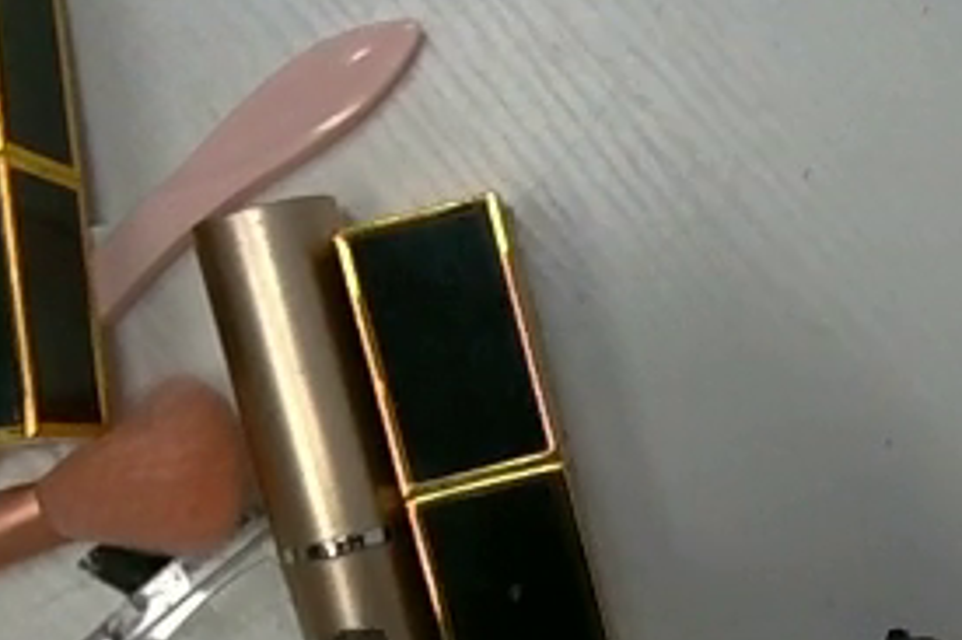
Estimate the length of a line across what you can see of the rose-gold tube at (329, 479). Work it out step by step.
Physical size ≈ 1.8 cm
Endpoints: (264, 495), (386, 467)
Apparent size = sqrt((386 - 264)^2 + (495 - 467)^2) = 125 px
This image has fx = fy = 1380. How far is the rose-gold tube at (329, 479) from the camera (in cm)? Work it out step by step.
Distance from the camera = focal length * physical size / apparent size = 1380 * 1.8 / 125 = 19.9 cm
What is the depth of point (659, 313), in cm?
20.4
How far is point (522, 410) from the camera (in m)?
0.186
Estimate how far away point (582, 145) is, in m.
0.201
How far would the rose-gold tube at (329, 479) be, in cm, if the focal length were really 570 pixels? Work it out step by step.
Distance from the camera = focal length * physical size / apparent size = 570 * 1.8 / 125 = 8.2 cm
